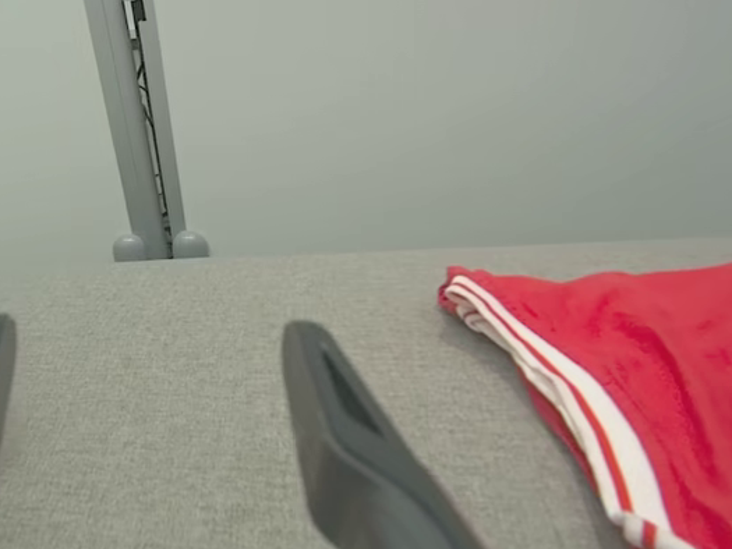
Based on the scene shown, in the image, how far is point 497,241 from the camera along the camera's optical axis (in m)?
0.761

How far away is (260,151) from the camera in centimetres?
70.3

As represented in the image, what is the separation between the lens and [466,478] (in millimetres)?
259

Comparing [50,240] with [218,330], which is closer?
[218,330]

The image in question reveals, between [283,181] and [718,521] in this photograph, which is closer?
[718,521]

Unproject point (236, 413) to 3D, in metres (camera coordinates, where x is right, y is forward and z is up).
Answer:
(-0.053, 0.285, -0.059)

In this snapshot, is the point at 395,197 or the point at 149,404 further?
the point at 395,197

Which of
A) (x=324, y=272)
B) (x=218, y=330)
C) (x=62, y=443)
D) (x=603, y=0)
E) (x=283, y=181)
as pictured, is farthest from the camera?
(x=283, y=181)

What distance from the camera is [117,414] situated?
0.282m

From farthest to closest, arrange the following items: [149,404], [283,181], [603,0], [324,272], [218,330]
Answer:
[283,181] > [603,0] > [324,272] > [218,330] > [149,404]

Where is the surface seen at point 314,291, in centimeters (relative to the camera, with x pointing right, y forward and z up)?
(-2.9, 39.0, -0.9)

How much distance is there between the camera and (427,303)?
375 millimetres

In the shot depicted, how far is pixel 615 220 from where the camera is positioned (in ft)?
2.467

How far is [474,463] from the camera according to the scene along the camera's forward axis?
266 mm

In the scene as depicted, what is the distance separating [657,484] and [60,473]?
0.669 feet

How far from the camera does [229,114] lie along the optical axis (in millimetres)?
682

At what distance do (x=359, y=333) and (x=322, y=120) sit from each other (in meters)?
0.393

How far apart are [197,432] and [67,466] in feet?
0.180

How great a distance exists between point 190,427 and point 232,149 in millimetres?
470

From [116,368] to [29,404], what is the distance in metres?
0.045

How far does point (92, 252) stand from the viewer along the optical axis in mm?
744

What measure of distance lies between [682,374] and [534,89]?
454mm

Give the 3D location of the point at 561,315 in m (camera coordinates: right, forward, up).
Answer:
(0.079, 0.326, -0.018)
